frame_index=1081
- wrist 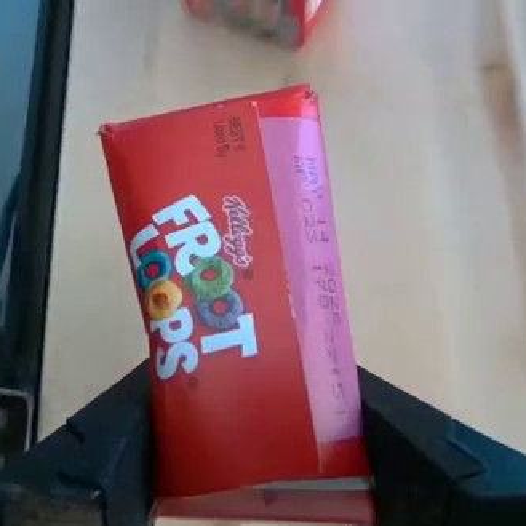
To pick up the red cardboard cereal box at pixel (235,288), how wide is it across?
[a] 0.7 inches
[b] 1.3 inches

[b]

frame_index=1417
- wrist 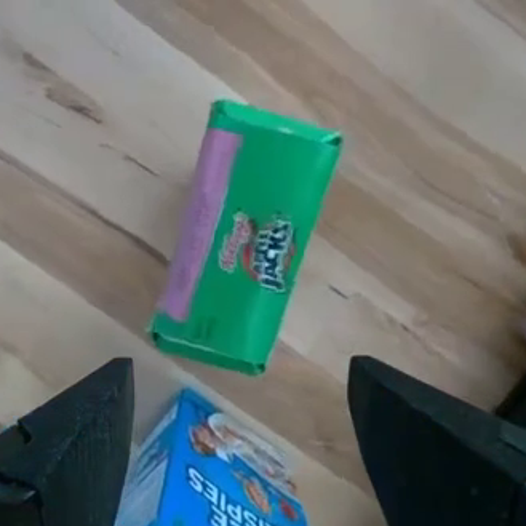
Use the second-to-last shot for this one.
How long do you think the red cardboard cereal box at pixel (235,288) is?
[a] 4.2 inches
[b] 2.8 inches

[b]

